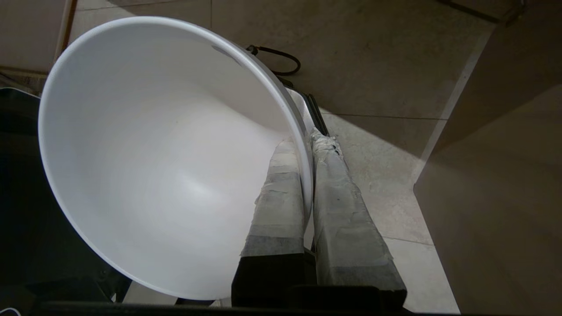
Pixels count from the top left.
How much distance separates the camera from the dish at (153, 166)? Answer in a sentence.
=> It's 165 mm away.
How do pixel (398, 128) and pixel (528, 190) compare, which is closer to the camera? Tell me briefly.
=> Pixel (528, 190), by the look of it.
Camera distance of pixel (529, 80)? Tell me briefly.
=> 352 mm, roughly.
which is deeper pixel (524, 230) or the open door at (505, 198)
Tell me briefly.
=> Farther: the open door at (505, 198)
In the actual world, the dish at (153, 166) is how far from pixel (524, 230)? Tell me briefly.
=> Just about 301 mm.
